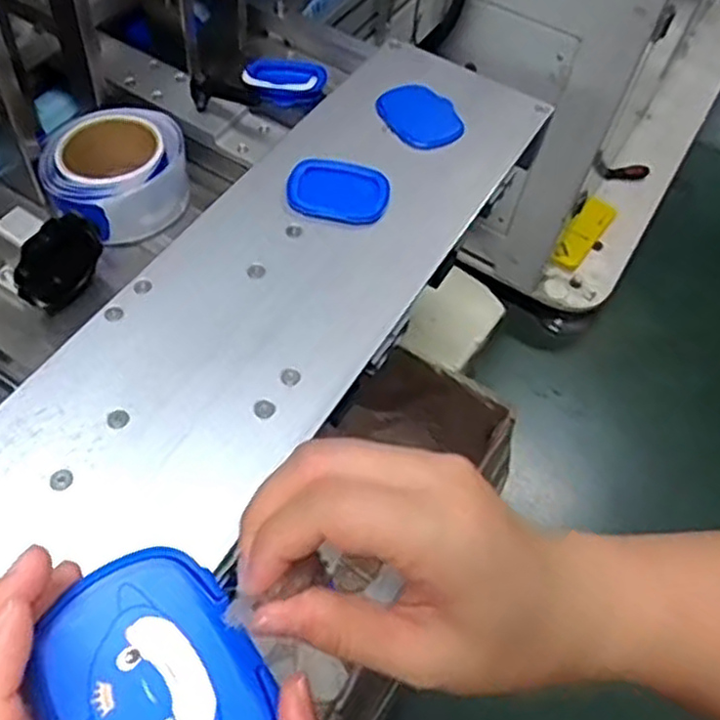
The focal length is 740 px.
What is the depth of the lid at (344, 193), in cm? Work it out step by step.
Opposite edges: (286, 182), (389, 202)
Actual span: about 8.6 cm
Span in pixels = sqrt((389 - 286)^2 + (202 - 182)^2) = 105 px
Distance from the camera = focal length * actual span / span in pixels = 740 * 8.6 / 105 = 60.6 cm
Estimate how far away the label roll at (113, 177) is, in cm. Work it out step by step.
Opposite edges: (38, 178), (189, 178)
Actual span: about 12.8 cm
Span in pixels = 189 - 38 = 151 px
Distance from the camera = focal length * actual span / span in pixels = 740 * 12.8 / 151 = 62.7 cm
